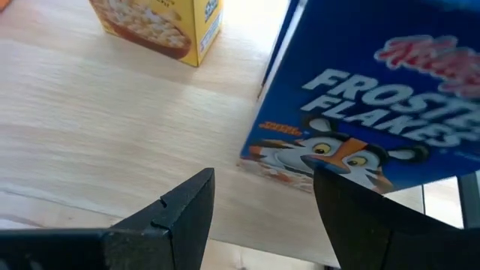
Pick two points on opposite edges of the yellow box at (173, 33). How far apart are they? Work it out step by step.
Physical size ≈ 7.4 cm
Edges: (110, 33), (217, 33)
Size in pixels = 217 − 110 = 107 px
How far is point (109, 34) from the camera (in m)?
0.169
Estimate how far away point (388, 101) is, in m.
0.062
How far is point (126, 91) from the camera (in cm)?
15.6
